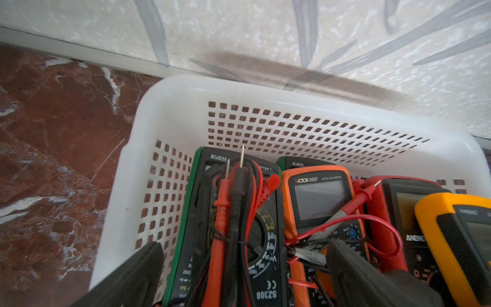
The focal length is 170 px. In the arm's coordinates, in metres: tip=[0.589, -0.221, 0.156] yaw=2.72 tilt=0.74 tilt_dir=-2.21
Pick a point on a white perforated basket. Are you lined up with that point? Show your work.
White perforated basket: pixel (193, 112)
Where the gripper would land, going straight down: (243, 248)
Gap right in the picture ≈ -0.038 m
Gap up in the picture ≈ 0.100 m
Picture right, in the arm's axes = (cos(yaw), sin(yaw)) = (cos(2.72), sin(2.72)) = (-0.912, 0.409)
Picture up, in the arm's axes = (-sin(yaw), cos(yaw)) = (-0.409, -0.912)
Move = gap right × picture right + gap up × picture up = -0.038 × (-0.912, 0.409) + 0.100 × (-0.409, -0.912) = (-0.006, -0.107) m
Goal = tip + move = (0.589, -0.221) + (-0.006, -0.107) = (0.583, -0.328) m
Distance to move = √((-0.006)² + (-0.107)²) = 0.107 m
Lined up (within 0.02 m)? 0.107 ≥ 0.02, so no
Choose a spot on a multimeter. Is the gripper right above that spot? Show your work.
Multimeter: pixel (316, 188)
Where the gripper would land, going straight down: (243, 248)
Gap right in the picture ≈ 0.087 m
Gap up in the picture ≈ 0.035 m
Picture right, in the arm's axes = (cos(yaw), sin(yaw)) = (cos(2.72), sin(2.72)) = (-0.912, 0.409)
Picture up, in the arm's axes = (-sin(yaw), cos(yaw)) = (-0.409, -0.912)
Move = gap right × picture right + gap up × picture up = 0.087 × (-0.912, 0.409) + 0.035 × (-0.409, -0.912) = (-0.094, 0.004) m
Goal = tip + move = (0.589, -0.221) + (-0.094, 0.004) = (0.495, -0.217) m
Distance to move = √((-0.094)² + 0.004²) = 0.094 m
Lined up (within 0.02 m)? 0.094 ≥ 0.02, so no
